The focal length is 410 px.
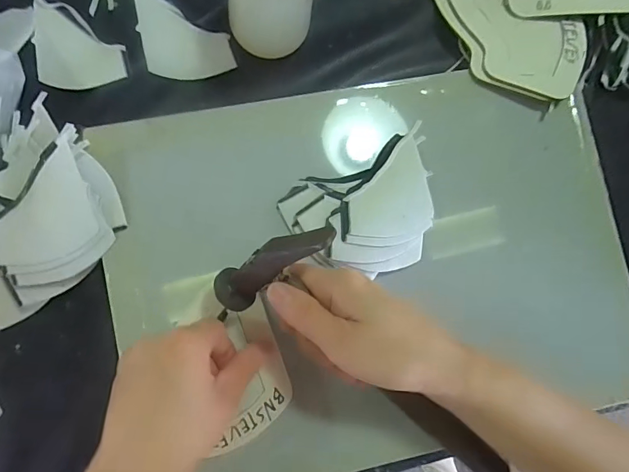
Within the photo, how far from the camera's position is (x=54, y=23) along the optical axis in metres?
0.323

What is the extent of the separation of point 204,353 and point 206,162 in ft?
0.498

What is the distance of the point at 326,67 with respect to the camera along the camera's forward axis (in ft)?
1.178

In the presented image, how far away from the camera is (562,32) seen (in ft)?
1.203

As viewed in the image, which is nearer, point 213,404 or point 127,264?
point 213,404

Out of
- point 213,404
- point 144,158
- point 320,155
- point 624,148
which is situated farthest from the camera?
point 624,148

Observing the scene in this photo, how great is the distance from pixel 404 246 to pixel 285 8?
18.8 centimetres

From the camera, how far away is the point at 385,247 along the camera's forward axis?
308 millimetres

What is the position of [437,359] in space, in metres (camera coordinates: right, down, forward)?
(0.068, 0.069, 0.231)

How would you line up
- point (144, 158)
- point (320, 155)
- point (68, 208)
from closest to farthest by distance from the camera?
point (68, 208) → point (144, 158) → point (320, 155)

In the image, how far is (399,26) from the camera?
1.219 ft

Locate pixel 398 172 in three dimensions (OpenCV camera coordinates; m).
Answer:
(0.063, -0.048, 0.320)

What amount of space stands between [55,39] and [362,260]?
0.299 m

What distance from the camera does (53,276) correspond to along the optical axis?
283 millimetres

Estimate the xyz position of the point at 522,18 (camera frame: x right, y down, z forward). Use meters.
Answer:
(0.173, -0.182, 0.364)

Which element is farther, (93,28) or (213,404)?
(93,28)

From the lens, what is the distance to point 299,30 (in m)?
0.338

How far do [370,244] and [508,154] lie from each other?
15.6cm

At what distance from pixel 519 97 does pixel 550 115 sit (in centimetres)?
3.0

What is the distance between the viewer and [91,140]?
0.301 metres

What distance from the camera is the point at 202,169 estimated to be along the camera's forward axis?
32.4 centimetres

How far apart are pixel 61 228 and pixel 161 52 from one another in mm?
160
